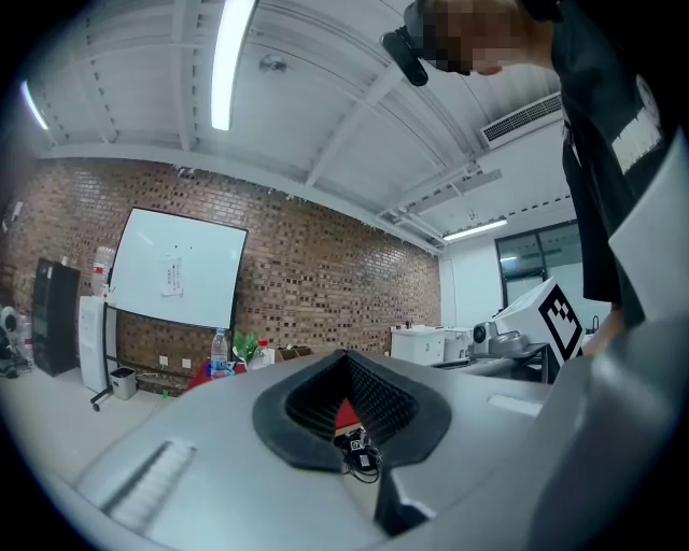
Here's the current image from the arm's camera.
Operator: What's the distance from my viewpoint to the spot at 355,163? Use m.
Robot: 1.93 meters
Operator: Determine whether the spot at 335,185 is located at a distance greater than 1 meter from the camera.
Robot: Yep
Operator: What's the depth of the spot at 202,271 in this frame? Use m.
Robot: 1.11 meters
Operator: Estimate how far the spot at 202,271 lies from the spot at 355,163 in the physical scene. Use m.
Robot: 2.15 meters
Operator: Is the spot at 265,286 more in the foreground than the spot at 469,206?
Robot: Yep
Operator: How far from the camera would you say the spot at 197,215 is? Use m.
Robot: 1.34 meters
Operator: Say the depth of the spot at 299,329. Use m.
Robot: 1.78 meters
